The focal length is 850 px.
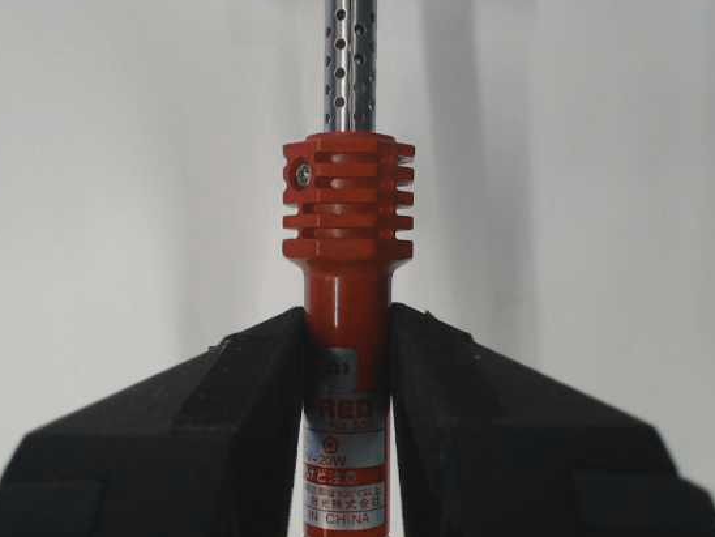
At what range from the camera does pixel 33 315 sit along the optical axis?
215 mm

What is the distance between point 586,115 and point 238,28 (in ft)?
0.297

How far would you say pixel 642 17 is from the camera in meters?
0.215

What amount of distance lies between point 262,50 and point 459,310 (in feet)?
0.278

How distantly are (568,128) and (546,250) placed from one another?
0.106 ft

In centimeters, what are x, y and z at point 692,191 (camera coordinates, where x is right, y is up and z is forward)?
(9.0, 2.1, 22.9)

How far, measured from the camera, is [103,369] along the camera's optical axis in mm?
221

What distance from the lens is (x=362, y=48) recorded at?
0.156 m

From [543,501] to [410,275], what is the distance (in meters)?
0.151

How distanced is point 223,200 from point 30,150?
0.155 ft

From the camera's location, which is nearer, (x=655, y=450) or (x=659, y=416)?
(x=655, y=450)

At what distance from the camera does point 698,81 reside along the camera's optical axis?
0.222 m

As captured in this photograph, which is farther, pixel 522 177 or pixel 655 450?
pixel 522 177

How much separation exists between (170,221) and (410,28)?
0.076m

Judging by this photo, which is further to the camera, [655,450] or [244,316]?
[244,316]

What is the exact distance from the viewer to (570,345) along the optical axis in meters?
0.237

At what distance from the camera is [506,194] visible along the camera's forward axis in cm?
22.3

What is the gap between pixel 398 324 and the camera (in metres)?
0.144

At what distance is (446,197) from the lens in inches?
8.69

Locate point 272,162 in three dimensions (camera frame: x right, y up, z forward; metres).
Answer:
(-0.021, 0.026, 0.213)

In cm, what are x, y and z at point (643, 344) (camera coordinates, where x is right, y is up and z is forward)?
(8.1, -2.1, 24.0)
